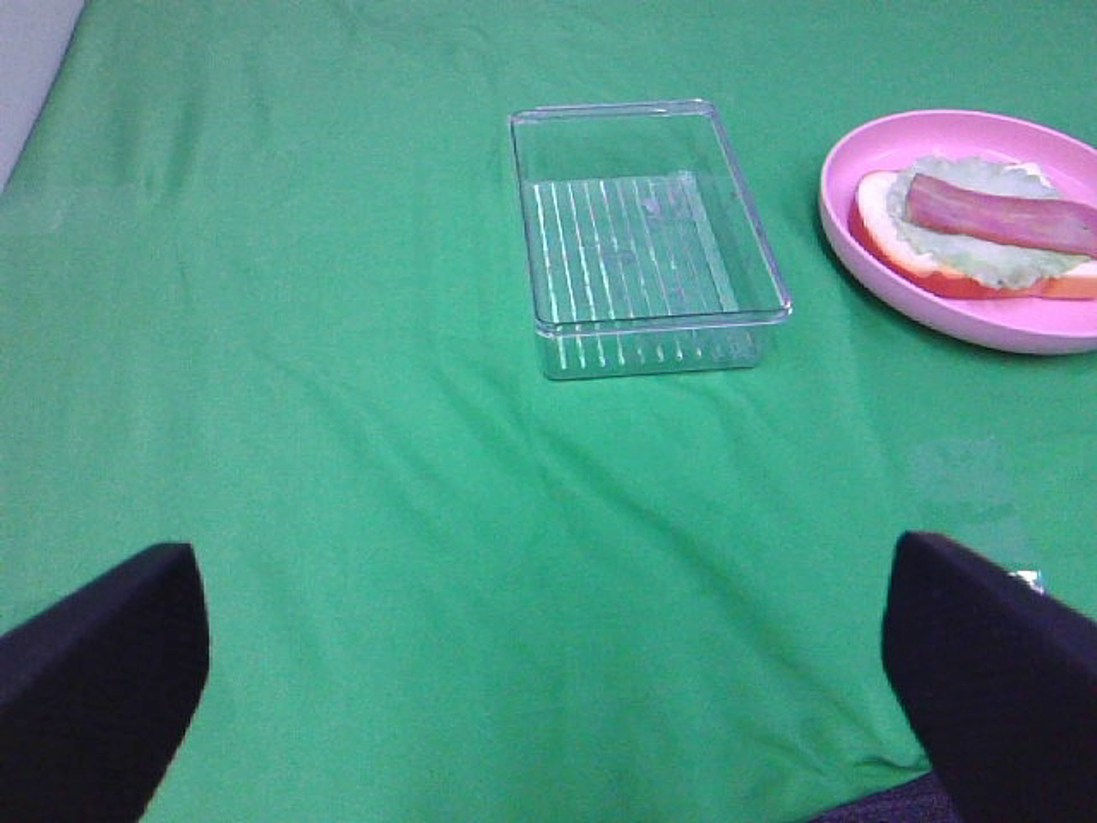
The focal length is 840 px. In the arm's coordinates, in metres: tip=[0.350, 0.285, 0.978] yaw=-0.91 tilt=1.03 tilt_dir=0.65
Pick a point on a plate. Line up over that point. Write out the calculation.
Plate: at (1015, 324)
Going straight down, the gripper lands: below the image
Error right in the image ≈ 0.259 m
Error up in the image ≈ 0.250 m
Image right, in the arm's axes = (cos(yaw), sin(yaw)) = (cos(-0.91), sin(-0.91)) = (0.614, -0.790)
Image up, in the arm's axes = (-sin(yaw), cos(yaw)) = (0.790, 0.614)
Move = error right × image right + error up × image up = 0.259 × (0.614, -0.790) + 0.250 × (0.790, 0.614) = (0.357, -0.051) m
New position = tip + move = (0.350, 0.285) + (0.357, -0.051) = (0.707, 0.234) m
Length of the move = √(0.357² + (-0.051)²) = 0.361 m
Already lined up (within 0.02 m)? 0.361 ≥ 0.02, so no
